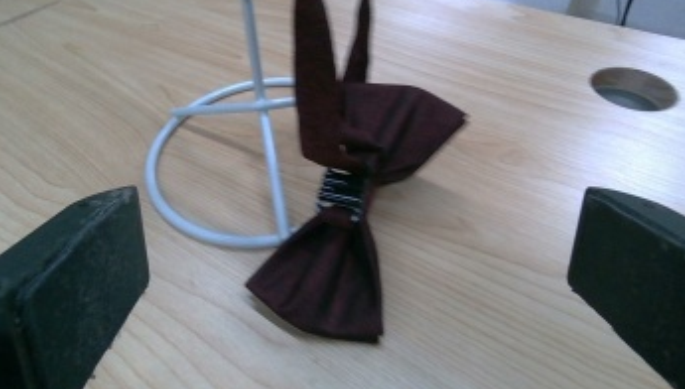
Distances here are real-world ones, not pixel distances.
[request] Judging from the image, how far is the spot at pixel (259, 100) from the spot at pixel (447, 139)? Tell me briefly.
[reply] ~10.1 centimeters
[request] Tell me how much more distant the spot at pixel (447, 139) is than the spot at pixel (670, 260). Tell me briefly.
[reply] Depth difference is 11.6 centimeters.
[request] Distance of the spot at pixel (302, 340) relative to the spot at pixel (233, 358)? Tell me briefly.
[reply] Looks like 2.7 centimeters.
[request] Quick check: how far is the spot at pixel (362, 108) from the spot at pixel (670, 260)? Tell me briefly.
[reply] They're about 13.9 centimeters apart.
